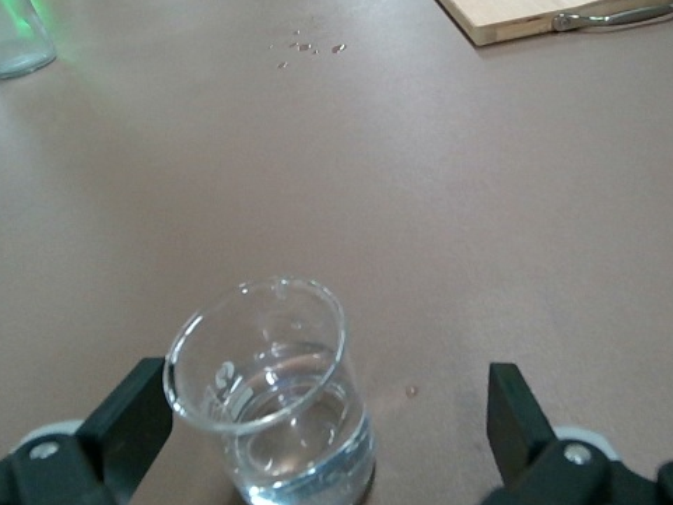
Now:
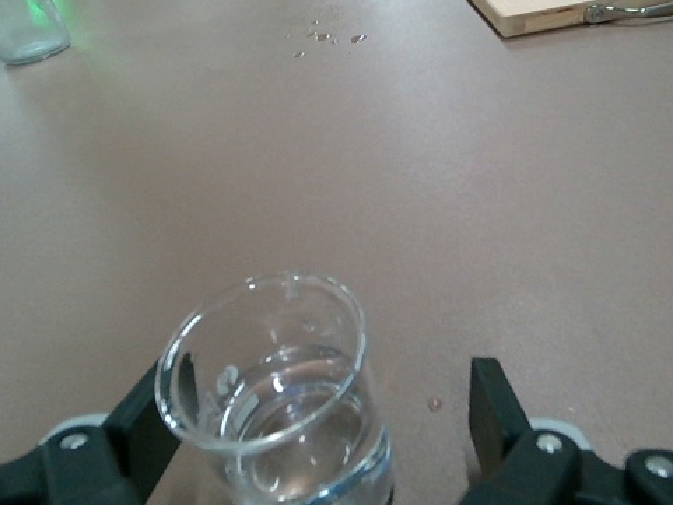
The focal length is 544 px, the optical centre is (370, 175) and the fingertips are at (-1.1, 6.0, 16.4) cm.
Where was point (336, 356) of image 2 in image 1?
[322, 351]
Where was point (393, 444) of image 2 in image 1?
[375, 427]
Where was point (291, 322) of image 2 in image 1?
[281, 322]
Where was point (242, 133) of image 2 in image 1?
[230, 144]
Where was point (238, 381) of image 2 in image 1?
[235, 375]
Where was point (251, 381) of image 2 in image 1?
[246, 375]
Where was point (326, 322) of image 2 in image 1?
[312, 321]
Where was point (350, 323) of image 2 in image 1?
[332, 321]
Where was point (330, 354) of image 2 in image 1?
[316, 349]
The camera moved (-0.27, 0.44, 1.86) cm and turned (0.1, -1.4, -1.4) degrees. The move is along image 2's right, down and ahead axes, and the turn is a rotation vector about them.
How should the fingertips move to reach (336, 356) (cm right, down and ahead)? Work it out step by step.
Match in image 1: (322, 351)
Lens distortion: small
Without the rotation = (322, 351) rotated by (-0.1, 1.4, 1.4) degrees = (331, 351)
Shift in x = 331 − 336 = -5 px, too small to triangulate
Depth by eye ≈ 15.1 cm
Right of the camera = (x − centre x) × depth ÷ focal length = (336 − 370) × 15.1 ÷ 544 = -0.9 cm
Down from the camera = (y − centre y) × depth ÷ focal length = (356 − 175) × 15.1 ÷ 544 = 5.0 cm
From the fingertips = (right, down, depth) − fingertips = (-0.9, 5.0, 15.1) − (-1.1, 6.0, 16.4) = (0.2, -1.0, -1.3) cm
If I closed now, would that point be between the fingertips? maybe
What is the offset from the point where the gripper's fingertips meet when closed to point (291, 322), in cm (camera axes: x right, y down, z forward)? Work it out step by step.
Match in image 1: (281, 322)
Lens distortion: small
Without the rotation = (281, 322) rotated by (-0.1, 1.4, 1.4) degrees = (291, 320)
Shift in y = 320 − 322 = -2 px, too small to triangulate
Depth by eye ≈ 15.1 cm
Right of the camera = (x − centre x) × depth ÷ focal length = (291 − 370) × 15.1 ÷ 544 = -2.2 cm
Down from the camera = (y − centre y) × depth ÷ focal length = (322 − 175) × 15.1 ÷ 544 = 4.1 cm
From the fingertips = (right, down, depth) − fingertips = (-2.2, 4.1, 15.1) − (-1.1, 6.0, 16.4) = (-1.1, -1.9, -1.3) cm
If I closed now, would that point be between the fingertips? no
